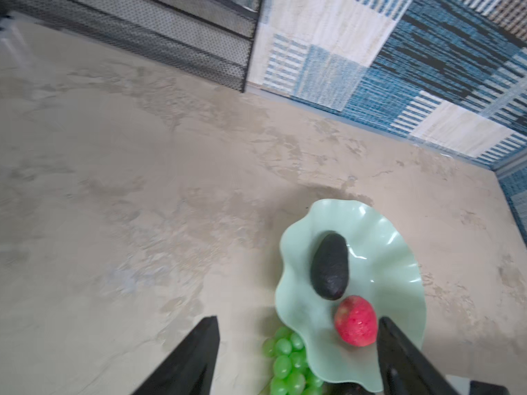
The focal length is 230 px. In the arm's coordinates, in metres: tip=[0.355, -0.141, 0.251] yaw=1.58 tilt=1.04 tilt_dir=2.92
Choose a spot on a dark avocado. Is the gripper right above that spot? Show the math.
Dark avocado: at (330, 273)
Where the gripper would land: (225, 341)
Offset right in the picture ≈ 0.121 m
Offset up in the picture ≈ 0.073 m
Picture right, in the arm's axes = (cos(yaw), sin(yaw)) = (cos(1.58), sin(1.58)) = (-0.009, 1.000)
Picture up, in the arm's axes = (-sin(yaw), cos(yaw)) = (-1.000, -0.009)
Move = offset right × picture right + offset up × picture up = 0.121 × (-0.009, 1.000) + 0.073 × (-1.000, -0.009) = (-0.074, 0.120) m
Goal = tip + move = (0.355, -0.141) + (-0.074, 0.120) = (0.281, -0.021) m
Distance to move = √((-0.074)² + 0.120²) = 0.141 m
Lined up (within 0.02 m)? 0.141 ≥ 0.02, so no
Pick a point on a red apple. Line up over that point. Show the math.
Red apple: at (355, 318)
Where the gripper would land: (225, 341)
Offset right in the picture ≈ 0.152 m
Offset up in the picture ≈ 0.022 m
Picture right, in the arm's axes = (cos(yaw), sin(yaw)) = (cos(1.58), sin(1.58)) = (-0.009, 1.000)
Picture up, in the arm's axes = (-sin(yaw), cos(yaw)) = (-1.000, -0.009)
Move = offset right × picture right + offset up × picture up = 0.152 × (-0.009, 1.000) + 0.022 × (-1.000, -0.009) = (-0.023, 0.152) m
Goal = tip + move = (0.355, -0.141) + (-0.023, 0.152) = (0.332, 0.011) m
Distance to move = √((-0.023)² + 0.152²) = 0.154 m
Already lined up (within 0.02 m)? 0.154 ≥ 0.02, so no
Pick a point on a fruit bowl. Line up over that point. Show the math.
Fruit bowl: at (385, 273)
Where the gripper would land: (225, 341)
Offset right in the picture ≈ 0.236 m
Offset up in the picture ≈ 0.087 m
Picture right, in the arm's axes = (cos(yaw), sin(yaw)) = (cos(1.58), sin(1.58)) = (-0.009, 1.000)
Picture up, in the arm's axes = (-sin(yaw), cos(yaw)) = (-1.000, -0.009)
Move = offset right × picture right + offset up × picture up = 0.236 × (-0.009, 1.000) + 0.087 × (-1.000, -0.009) = (-0.089, 0.235) m
Goal = tip + move = (0.355, -0.141) + (-0.089, 0.235) = (0.266, 0.094) m
Distance to move = √((-0.089)² + 0.235²) = 0.251 m
Already lined up (within 0.02 m)? 0.251 ≥ 0.02, so no
